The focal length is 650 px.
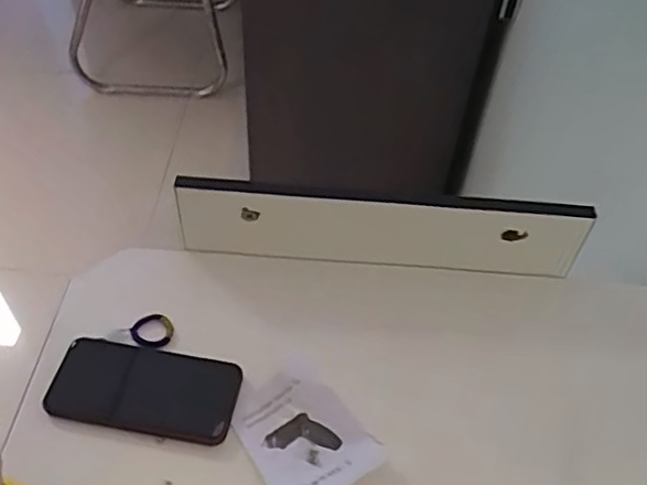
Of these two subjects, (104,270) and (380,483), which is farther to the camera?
(104,270)

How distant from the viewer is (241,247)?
2.252 ft

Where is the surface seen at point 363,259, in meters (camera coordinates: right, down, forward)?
(0.042, 0.018, 0.691)

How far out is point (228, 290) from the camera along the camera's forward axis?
679 millimetres

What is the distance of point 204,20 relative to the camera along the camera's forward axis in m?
2.075

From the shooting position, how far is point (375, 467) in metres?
0.530

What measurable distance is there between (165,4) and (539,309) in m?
1.792

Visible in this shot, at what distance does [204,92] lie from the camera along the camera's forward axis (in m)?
2.006

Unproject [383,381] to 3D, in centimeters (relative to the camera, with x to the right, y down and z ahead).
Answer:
(5.5, 13.0, 60.9)

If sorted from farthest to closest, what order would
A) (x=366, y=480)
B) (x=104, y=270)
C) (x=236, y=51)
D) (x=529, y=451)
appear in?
(x=236, y=51) → (x=104, y=270) → (x=529, y=451) → (x=366, y=480)

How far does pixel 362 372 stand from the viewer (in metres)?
0.615

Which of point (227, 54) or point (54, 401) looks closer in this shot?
point (54, 401)

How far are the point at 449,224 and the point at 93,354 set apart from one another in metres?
0.365

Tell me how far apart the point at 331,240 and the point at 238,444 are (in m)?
0.224

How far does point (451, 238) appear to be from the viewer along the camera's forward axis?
66.2 centimetres

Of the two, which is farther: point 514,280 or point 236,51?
point 236,51

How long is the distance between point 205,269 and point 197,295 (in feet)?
0.144

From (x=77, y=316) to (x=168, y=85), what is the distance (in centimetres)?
161.4

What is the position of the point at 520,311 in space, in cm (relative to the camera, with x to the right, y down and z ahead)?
(20.3, 7.1, 67.9)

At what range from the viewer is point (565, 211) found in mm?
613

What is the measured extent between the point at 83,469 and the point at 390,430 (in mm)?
266

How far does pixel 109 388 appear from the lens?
1.911 ft

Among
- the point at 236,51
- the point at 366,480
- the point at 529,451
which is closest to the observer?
the point at 366,480
